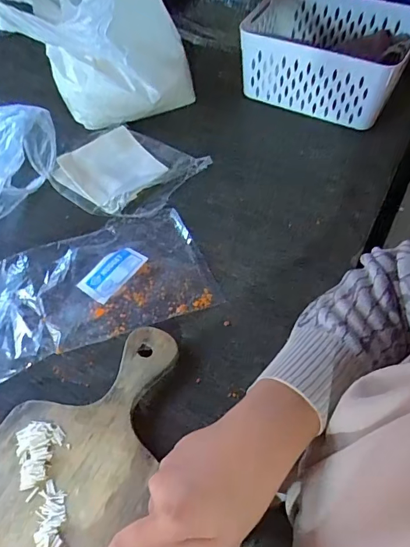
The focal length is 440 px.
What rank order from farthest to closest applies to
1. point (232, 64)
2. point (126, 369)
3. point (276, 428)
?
point (232, 64) → point (126, 369) → point (276, 428)

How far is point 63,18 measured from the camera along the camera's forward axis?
0.540 meters

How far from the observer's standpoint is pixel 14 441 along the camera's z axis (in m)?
0.348

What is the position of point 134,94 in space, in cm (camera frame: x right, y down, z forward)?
(-9.2, -23.2, 58.5)

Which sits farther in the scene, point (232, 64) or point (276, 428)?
point (232, 64)

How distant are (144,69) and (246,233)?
258 millimetres

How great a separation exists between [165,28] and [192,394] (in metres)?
0.460

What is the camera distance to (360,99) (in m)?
0.581

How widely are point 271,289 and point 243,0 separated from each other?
0.671m

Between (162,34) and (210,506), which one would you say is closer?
(210,506)

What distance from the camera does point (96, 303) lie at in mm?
436

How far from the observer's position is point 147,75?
581 millimetres

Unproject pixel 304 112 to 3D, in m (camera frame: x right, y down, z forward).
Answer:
(0.139, -0.223, 0.636)

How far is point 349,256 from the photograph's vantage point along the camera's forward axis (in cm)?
48.2

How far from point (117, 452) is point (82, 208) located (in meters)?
0.294

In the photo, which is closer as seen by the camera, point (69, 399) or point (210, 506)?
point (210, 506)

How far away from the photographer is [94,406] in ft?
1.210

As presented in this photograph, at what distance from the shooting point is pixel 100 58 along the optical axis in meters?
0.567

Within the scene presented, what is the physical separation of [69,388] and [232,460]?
0.186 metres

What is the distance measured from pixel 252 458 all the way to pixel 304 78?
503 mm

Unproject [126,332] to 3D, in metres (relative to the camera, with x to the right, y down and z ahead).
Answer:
(-0.078, 0.059, 0.425)

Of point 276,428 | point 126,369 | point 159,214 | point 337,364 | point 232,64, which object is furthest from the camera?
point 232,64

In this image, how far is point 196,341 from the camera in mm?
420
